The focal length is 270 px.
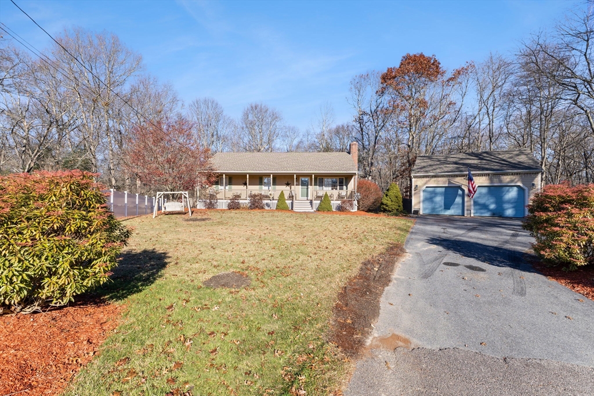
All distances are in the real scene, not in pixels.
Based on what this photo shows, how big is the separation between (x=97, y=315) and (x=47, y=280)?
101 centimetres

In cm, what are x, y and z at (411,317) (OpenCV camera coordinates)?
(189, 197, 452)

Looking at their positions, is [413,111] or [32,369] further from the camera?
[413,111]

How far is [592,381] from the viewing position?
294 centimetres

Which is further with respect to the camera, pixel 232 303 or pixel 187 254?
pixel 187 254

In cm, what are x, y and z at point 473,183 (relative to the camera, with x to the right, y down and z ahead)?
(1222, -101, 1902)

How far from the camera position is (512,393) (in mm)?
2760

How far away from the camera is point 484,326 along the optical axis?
4180mm

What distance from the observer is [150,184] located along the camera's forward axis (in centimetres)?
1869

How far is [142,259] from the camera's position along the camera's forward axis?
693cm

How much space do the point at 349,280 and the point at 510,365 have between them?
10.5 feet

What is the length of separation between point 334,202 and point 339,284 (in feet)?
52.1

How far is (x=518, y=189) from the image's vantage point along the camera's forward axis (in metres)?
18.7

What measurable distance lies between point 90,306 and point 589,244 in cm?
997

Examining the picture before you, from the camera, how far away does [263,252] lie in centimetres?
804

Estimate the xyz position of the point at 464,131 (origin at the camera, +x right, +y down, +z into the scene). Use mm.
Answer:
(20876, -8321, 34188)

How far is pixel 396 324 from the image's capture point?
429cm

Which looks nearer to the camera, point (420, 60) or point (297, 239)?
point (297, 239)

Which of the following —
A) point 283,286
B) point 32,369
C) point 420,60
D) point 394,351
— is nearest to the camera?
point 32,369

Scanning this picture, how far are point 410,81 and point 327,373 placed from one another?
32062mm

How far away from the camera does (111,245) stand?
399 cm

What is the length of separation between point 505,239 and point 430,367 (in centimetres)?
1013

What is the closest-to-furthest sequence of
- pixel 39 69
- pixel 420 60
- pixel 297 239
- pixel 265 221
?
1. pixel 297 239
2. pixel 265 221
3. pixel 39 69
4. pixel 420 60
